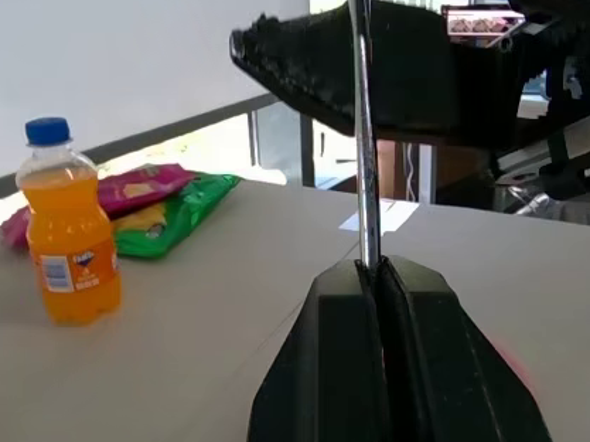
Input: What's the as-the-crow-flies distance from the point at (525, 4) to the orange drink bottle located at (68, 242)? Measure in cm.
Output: ~40.5 centimeters
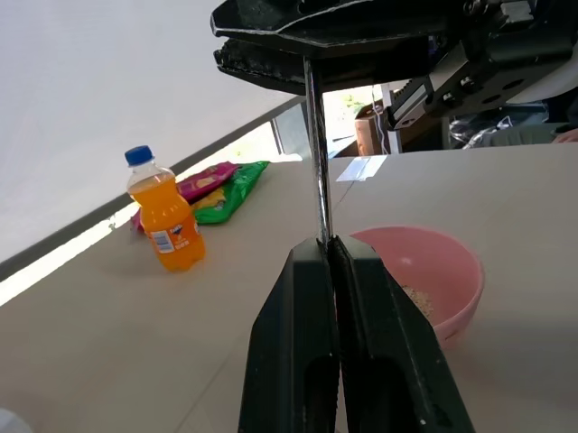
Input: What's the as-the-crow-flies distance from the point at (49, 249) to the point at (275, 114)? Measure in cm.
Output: ~84.3 centimeters
